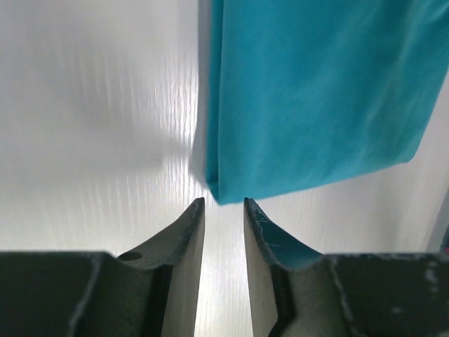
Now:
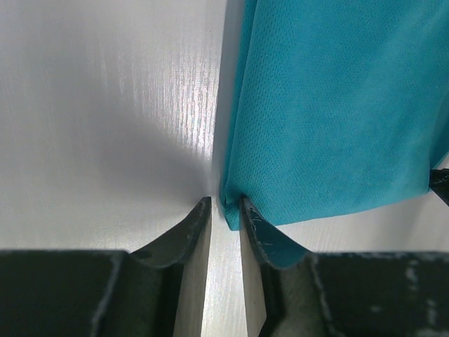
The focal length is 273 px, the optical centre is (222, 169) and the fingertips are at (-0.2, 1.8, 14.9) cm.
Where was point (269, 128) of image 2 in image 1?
[244, 113]
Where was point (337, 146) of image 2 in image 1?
[304, 124]
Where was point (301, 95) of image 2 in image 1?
[268, 82]
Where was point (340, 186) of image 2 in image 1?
[311, 159]
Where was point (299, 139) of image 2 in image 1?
[270, 121]
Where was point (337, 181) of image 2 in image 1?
[307, 155]
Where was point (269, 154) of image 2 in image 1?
[246, 136]
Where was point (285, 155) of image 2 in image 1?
[259, 136]
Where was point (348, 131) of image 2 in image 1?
[312, 111]
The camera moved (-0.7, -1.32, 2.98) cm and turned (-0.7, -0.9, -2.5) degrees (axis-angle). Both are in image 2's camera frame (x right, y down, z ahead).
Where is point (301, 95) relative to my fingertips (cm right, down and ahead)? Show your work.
Match in image 1: (268, 82)
Lens distortion: small
Without the rotation = (268, 82) rotated by (0.7, 0.9, 2.5) degrees = (276, 80)
Shift in x = 276 - 301 = -25 px
Pixels from centre = 276 - 222 = 54 px
Depth = (focal length * move right - pixels from centre * move ahead) / shift = (273 * (-0.7) - 54 * 2.98) / (-25) = (-191.1 - 160.92) / (-25) = -352.02 / (-25) = 14.1 cm
Right of the camera = (x - centre x) * depth / focal length = (301 - 222) * 14.1 / 273 = 4.1 cm
Down from the camera = (y - centre y) * depth / focal length = (95 - 169) * 14.1 / 273 = -3.8 cm
From the fingertips = (right, down, depth) - fingertips = (4.1, -3.8, 14.1) - (-0.2, 1.8, 14.9) = (4.3, -5.6, -0.8) cm
Would the fingertips close on that exact spot? no
